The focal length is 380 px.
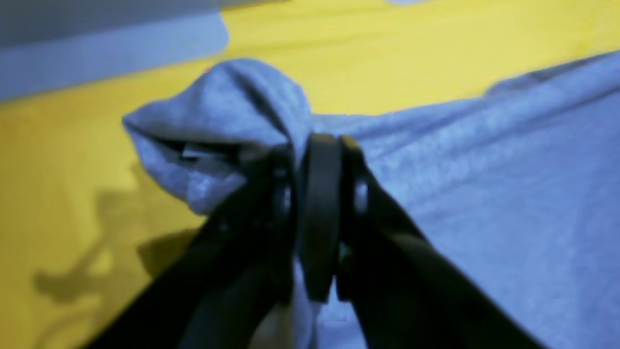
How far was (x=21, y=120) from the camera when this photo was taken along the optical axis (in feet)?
1.163

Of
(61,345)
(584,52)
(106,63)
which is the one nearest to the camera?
(61,345)

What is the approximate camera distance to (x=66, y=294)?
0.975ft

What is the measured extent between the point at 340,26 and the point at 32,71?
0.322 metres

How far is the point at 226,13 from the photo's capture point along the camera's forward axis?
0.435 metres

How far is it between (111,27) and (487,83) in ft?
1.381

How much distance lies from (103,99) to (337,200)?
0.350 meters

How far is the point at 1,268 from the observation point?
0.299 meters

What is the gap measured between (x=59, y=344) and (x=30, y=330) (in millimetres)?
25

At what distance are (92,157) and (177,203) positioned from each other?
0.090 metres

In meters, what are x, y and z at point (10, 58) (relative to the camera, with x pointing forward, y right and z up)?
(0.363, -0.282, 0.109)

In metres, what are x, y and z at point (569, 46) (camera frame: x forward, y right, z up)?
(0.524, 0.349, 0.171)

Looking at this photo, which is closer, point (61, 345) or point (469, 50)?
point (61, 345)

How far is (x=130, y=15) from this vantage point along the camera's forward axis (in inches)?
15.30

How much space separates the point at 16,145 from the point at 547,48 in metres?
0.619

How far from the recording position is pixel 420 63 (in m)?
0.460

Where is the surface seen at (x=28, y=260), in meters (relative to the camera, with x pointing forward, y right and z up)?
(0.305, -0.228, -0.070)

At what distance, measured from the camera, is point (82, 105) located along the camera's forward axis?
369 millimetres

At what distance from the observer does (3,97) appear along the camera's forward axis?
0.357 metres

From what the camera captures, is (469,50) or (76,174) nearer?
(76,174)

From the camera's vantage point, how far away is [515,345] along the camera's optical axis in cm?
5.5

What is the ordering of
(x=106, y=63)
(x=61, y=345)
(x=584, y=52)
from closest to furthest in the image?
1. (x=61, y=345)
2. (x=106, y=63)
3. (x=584, y=52)

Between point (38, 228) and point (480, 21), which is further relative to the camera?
point (480, 21)
